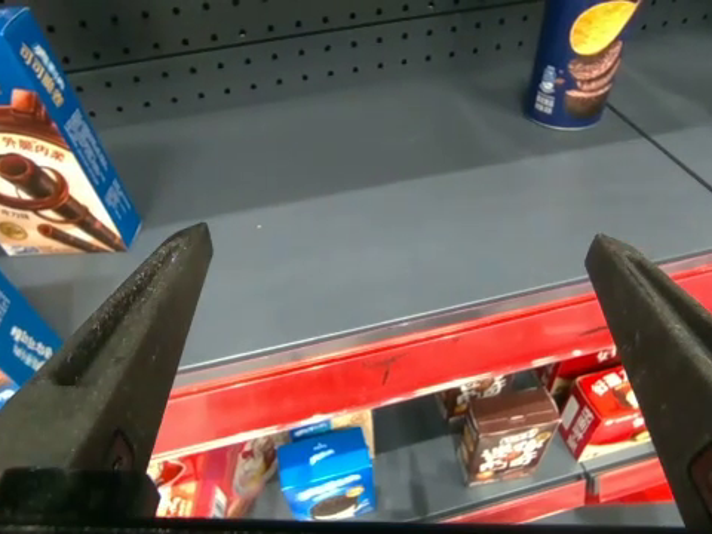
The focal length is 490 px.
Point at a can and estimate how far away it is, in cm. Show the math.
Pixel: (583, 22)
Opposite edges: (537, 51), (618, 69)
Size in the image = √((618 - 537)² + (69 - 51)²) = 83 px
True size ≈ 6.2 cm
Depth = focal length × true size / size in the image = 490 × 6.2 / 83 = 36.6 cm
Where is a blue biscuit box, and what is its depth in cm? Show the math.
Pixel: (325, 467)
Opposite edges: (282, 485), (371, 469)
Size in the image = √((371 - 282)² + (485 - 469)²) = 90 px
True size ≈ 9.7 cm
Depth = focal length × true size / size in the image = 490 × 9.7 / 90 = 52.8 cm
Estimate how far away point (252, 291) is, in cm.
28.4
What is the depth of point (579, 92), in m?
0.376
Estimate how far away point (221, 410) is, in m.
0.260
